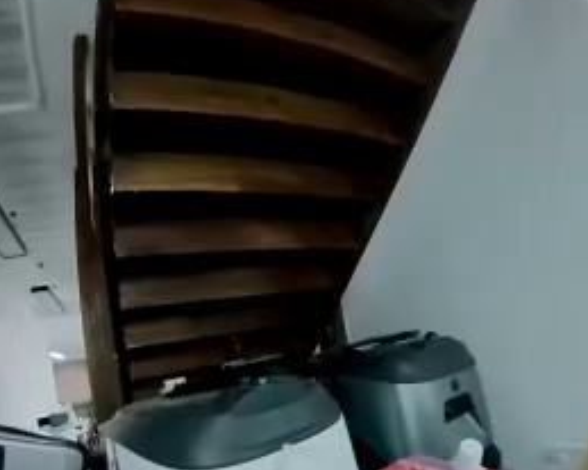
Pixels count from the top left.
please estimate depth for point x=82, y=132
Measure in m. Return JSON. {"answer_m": 1.36}
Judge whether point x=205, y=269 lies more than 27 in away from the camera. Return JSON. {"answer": true}
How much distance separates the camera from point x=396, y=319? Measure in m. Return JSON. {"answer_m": 1.65}
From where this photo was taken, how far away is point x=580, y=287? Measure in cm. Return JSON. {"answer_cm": 96}
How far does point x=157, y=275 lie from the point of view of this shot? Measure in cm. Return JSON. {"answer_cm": 148}
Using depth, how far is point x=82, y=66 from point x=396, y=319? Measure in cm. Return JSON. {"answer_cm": 177}
